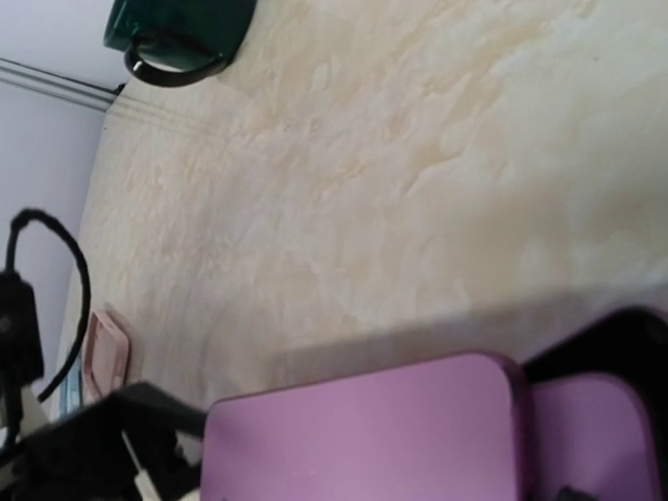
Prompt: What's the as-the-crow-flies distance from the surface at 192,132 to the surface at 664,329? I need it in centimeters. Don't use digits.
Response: Thirty-seven centimetres.

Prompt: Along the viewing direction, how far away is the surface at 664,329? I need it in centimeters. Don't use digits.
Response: Ten centimetres.

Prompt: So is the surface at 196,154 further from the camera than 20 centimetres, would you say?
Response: Yes.

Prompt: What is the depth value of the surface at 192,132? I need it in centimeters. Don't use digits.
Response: Forty-one centimetres.

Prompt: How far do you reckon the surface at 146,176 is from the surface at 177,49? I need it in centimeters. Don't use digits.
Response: Nineteen centimetres.

